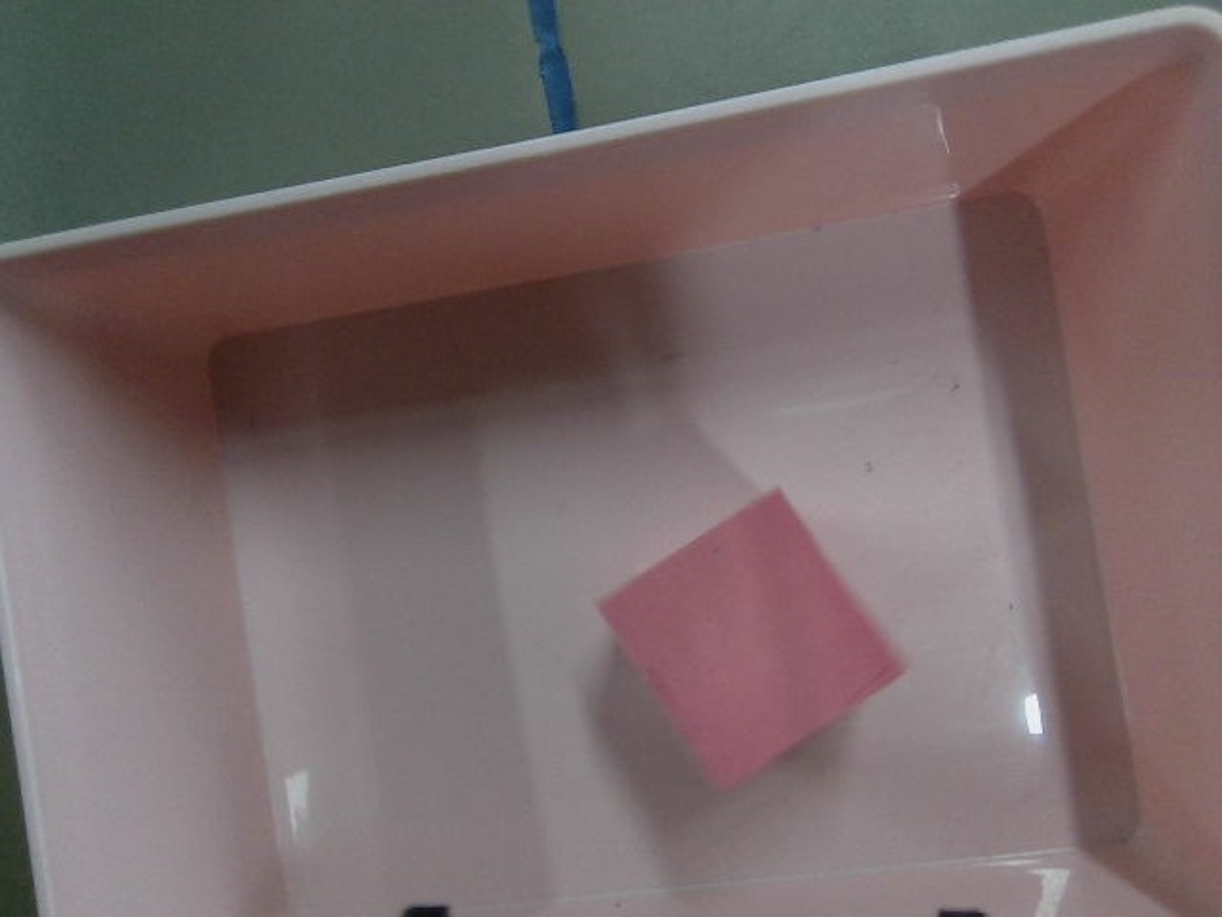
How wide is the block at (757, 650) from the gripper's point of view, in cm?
About 6.2 centimetres.

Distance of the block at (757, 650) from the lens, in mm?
About 248 millimetres.

